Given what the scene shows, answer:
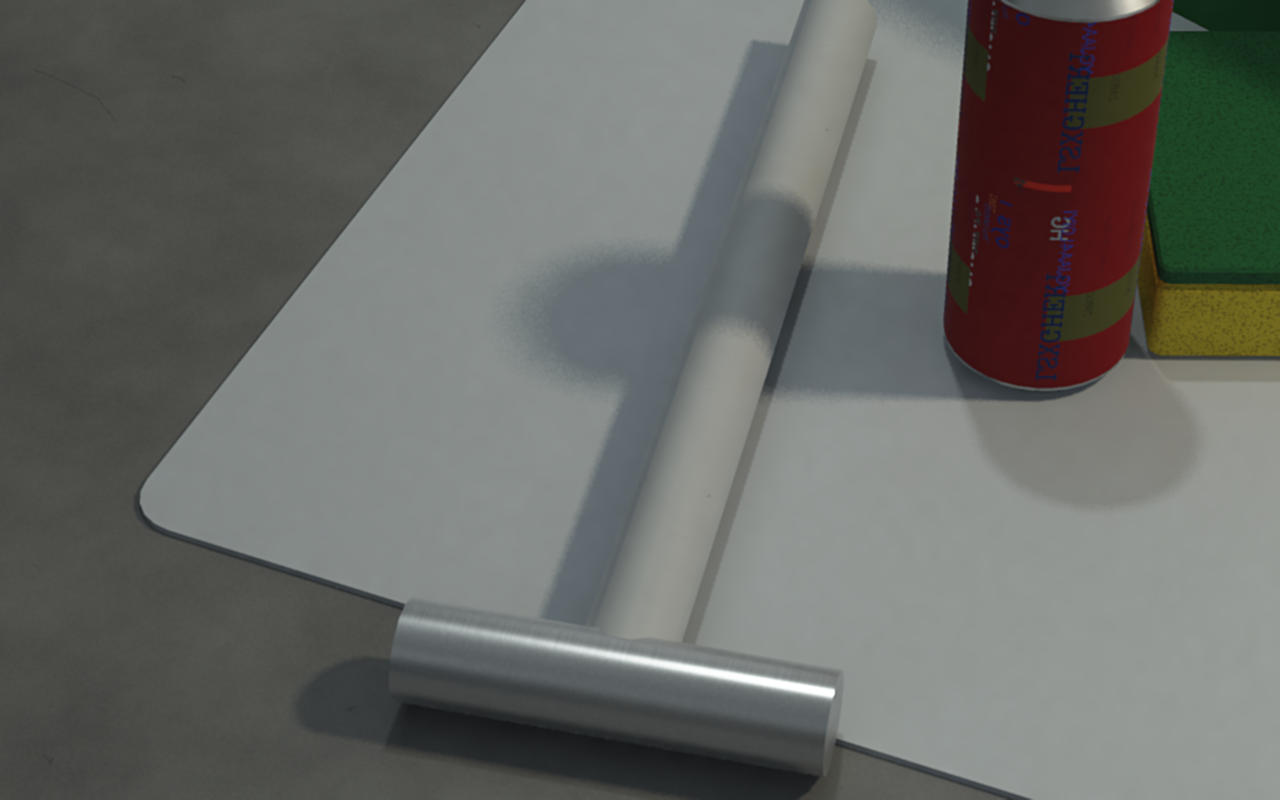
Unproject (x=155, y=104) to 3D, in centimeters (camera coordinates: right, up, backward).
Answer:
(-15.2, 9.3, -99.1)

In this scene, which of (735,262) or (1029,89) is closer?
(1029,89)

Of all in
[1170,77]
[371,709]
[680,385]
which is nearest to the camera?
[371,709]

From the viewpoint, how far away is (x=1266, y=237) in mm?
882

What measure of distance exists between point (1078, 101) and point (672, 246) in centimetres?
16.3

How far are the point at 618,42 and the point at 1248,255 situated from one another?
0.767 feet

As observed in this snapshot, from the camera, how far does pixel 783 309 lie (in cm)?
88.8

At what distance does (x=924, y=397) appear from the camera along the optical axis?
0.883m

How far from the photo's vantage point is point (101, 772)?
2.572 ft

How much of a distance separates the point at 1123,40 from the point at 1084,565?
139 mm

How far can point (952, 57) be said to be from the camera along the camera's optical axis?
39.51 inches

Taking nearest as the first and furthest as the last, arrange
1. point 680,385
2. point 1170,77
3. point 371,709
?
point 371,709 → point 680,385 → point 1170,77

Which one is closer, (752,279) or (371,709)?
(371,709)

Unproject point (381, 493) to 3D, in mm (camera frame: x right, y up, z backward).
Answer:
(-70, -25, -855)

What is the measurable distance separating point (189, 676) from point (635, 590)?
118mm

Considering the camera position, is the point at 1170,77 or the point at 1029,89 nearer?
the point at 1029,89

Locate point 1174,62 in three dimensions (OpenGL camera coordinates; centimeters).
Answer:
(16.0, 10.1, -94.4)

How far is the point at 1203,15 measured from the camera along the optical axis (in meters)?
1.012

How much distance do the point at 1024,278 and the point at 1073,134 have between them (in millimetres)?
51

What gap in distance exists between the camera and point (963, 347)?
88.4 centimetres

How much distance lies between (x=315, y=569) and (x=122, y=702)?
0.212 feet

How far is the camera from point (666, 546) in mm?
804

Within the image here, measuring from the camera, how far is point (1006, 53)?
810 millimetres
